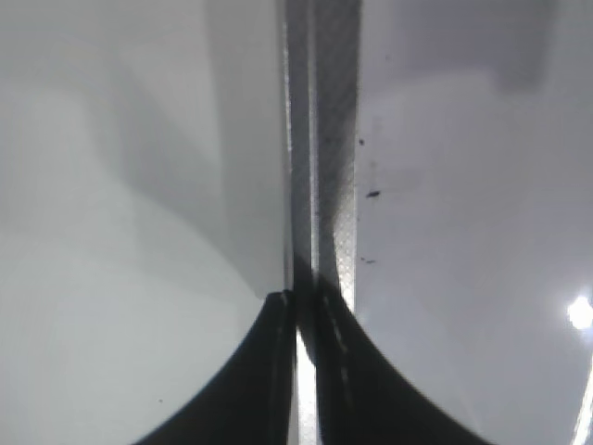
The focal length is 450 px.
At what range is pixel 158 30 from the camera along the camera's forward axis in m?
0.111

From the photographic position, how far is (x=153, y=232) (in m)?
0.133

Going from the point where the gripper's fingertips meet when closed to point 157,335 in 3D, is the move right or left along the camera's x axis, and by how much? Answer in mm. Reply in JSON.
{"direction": "left", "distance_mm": 47}

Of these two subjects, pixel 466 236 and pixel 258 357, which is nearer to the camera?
pixel 258 357

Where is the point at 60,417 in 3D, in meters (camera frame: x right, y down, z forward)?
(-0.081, 0.072, 0.158)

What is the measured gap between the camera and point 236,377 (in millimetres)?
79

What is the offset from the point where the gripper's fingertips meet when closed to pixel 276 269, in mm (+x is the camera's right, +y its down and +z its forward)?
(-9, -16, 19)

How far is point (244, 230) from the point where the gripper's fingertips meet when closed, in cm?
3.6

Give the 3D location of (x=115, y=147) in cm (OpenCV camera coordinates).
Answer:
(-4.8, -1.6, 12.2)

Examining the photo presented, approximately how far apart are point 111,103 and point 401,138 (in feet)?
0.246

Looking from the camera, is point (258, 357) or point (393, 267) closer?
point (258, 357)

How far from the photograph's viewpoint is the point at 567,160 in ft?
0.412

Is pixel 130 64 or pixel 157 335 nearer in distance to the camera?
pixel 130 64

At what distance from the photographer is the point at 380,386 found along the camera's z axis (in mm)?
77

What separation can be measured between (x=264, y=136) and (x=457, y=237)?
62 millimetres

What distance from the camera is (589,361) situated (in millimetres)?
157

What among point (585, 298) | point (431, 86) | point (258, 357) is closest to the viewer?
point (258, 357)

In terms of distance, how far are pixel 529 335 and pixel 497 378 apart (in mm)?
19

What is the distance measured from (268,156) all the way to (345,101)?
24 millimetres

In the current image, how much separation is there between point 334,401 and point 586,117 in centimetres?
10.0

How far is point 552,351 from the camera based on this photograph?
15.3 cm

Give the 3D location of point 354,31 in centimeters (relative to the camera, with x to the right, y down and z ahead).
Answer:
(1.3, -4.0, 10.5)

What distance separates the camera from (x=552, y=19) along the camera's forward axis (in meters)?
0.109

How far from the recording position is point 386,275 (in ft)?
0.436

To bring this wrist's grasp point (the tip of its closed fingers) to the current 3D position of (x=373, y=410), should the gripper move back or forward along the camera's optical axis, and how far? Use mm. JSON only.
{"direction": "back", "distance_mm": 50}

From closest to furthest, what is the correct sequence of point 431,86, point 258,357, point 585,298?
1. point 258,357
2. point 431,86
3. point 585,298

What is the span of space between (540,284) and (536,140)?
0.047 metres
